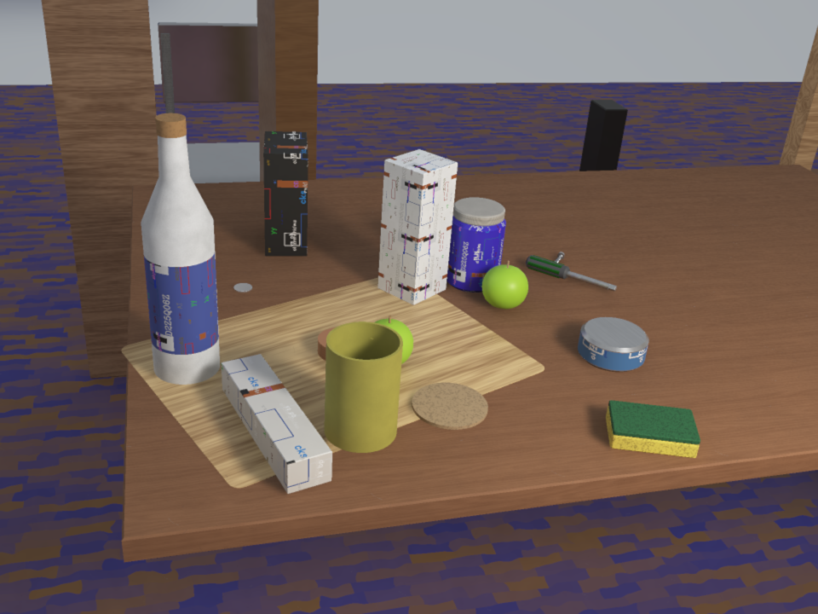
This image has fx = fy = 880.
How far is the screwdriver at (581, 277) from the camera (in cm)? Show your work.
Real size ~ 13.8 cm
Edges: (527, 260), (615, 288)
Size in pixels = sqrt((615 - 527)**2 + (288 - 260)**2) = 92 px
Depth = focal length * real size / size in pixels = 880 * 13.8 / 92 = 132.0 cm
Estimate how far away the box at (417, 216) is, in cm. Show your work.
Real size ~ 20.8 cm
Edges: (413, 304), (421, 150)
Size in pixels = sqrt((421 - 413)**2 + (304 - 150)**2) = 154 px
Depth = focal length * real size / size in pixels = 880 * 20.8 / 154 = 118.9 cm
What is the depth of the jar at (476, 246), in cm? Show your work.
Real size ~ 13.3 cm
Edges: (472, 292), (481, 198)
Size in pixels = sqrt((481 - 472)**2 + (292 - 198)**2) = 94 px
Depth = focal length * real size / size in pixels = 880 * 13.3 / 94 = 124.5 cm
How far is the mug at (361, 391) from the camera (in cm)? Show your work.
Real size ~ 13.7 cm
Edges: (359, 452), (365, 322)
Size in pixels = sqrt((365 - 359)**2 + (452 - 322)**2) = 130 px
Depth = focal length * real size / size in pixels = 880 * 13.7 / 130 = 92.7 cm
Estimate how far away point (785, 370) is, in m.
1.127
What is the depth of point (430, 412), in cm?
99.0
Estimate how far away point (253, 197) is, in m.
1.518
